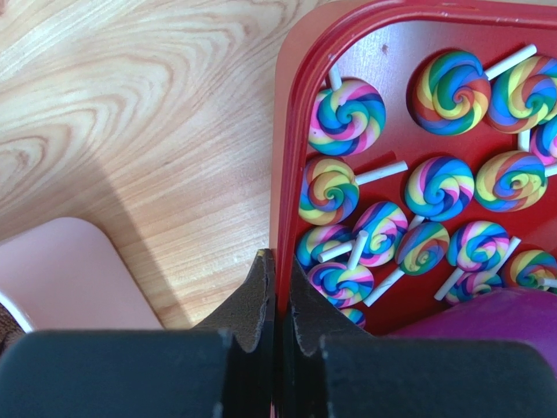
- Which is the far one, the surface at (427, 96) or the surface at (135, 68)?
- the surface at (135, 68)
- nearer the camera? the surface at (345, 179) or the surface at (241, 325)
- the surface at (241, 325)
- What's the 3D distance the surface at (284, 281) to the surface at (427, 96), in cm?
- 7.9 cm
- Which is more close to camera, the surface at (180, 241) or the surface at (284, 281)?
- the surface at (284, 281)
- If I'm looking through this camera, how far away is the surface at (235, 315), in cm?
- 8.3 cm
